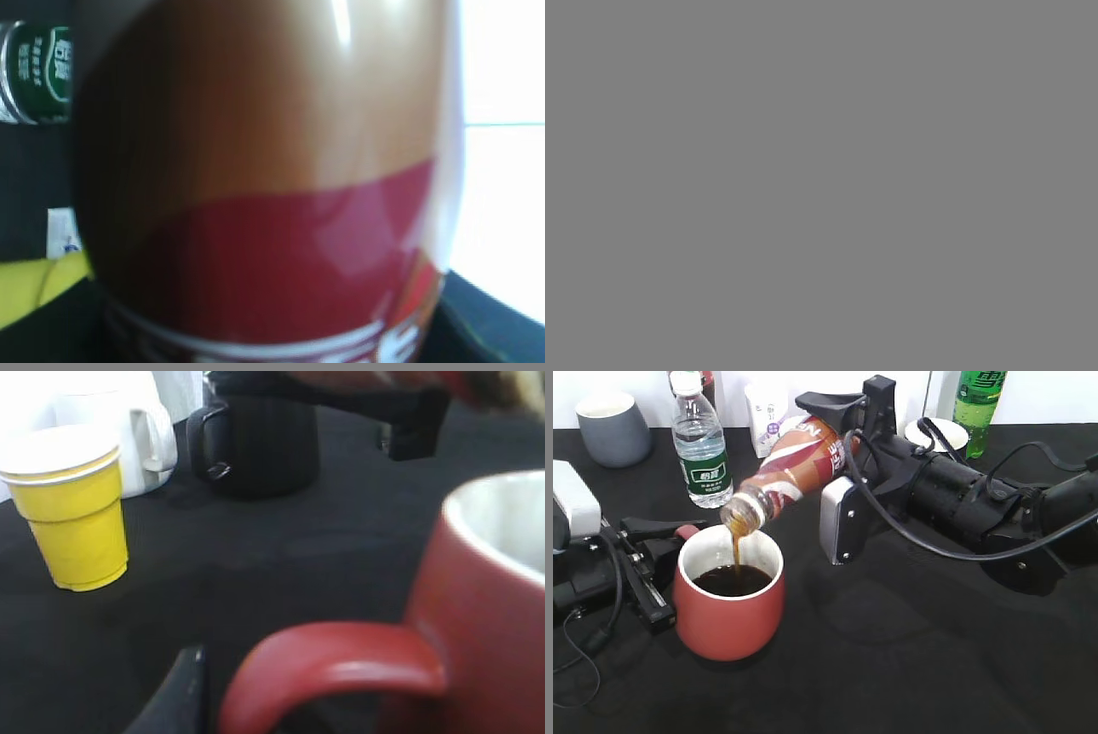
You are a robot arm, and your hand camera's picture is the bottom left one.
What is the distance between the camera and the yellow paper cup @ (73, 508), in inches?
I'd say 11.4 in.
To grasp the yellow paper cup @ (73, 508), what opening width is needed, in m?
I'd say 0.056 m.
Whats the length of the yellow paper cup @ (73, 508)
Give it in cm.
Approximately 9.9 cm.
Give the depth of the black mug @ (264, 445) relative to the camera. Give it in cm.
38.2 cm or so.
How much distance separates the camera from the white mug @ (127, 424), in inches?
It's 16.1 in away.
